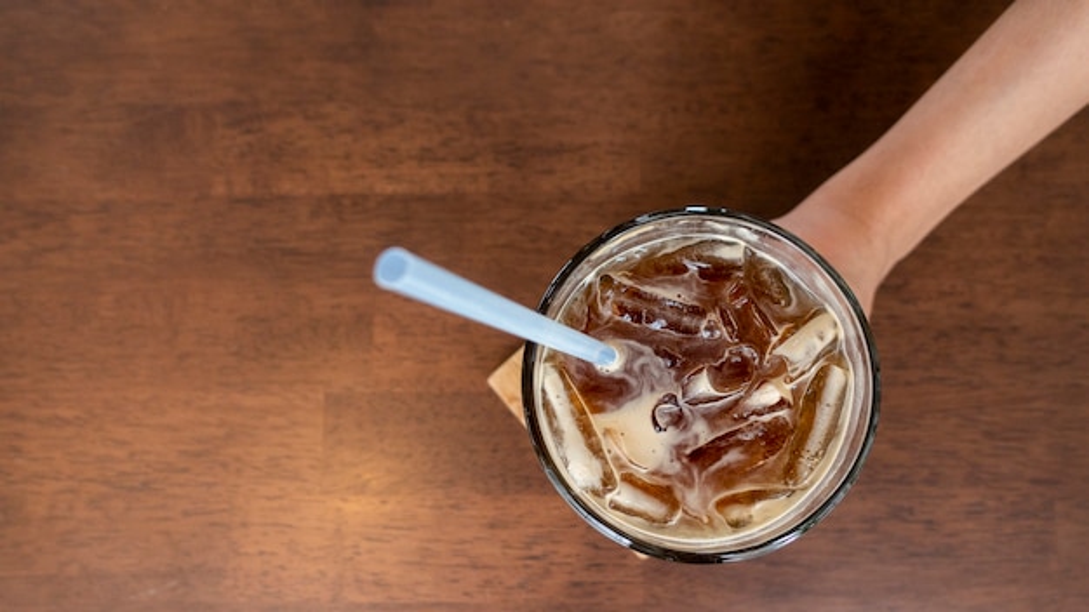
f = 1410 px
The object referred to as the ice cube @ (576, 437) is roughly thirty-five millimetres long.
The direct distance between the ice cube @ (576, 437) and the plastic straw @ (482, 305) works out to eighty-eight millimetres.
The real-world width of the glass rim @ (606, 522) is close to ninety millimetres.
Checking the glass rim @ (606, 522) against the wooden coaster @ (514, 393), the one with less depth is the glass rim.
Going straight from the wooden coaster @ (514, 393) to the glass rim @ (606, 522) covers one hundred millimetres.
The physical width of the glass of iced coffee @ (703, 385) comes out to ninety-four millimetres.
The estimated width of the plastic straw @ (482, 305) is seven millimetres.
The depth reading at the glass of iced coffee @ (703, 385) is three hundred seventy-one millimetres.
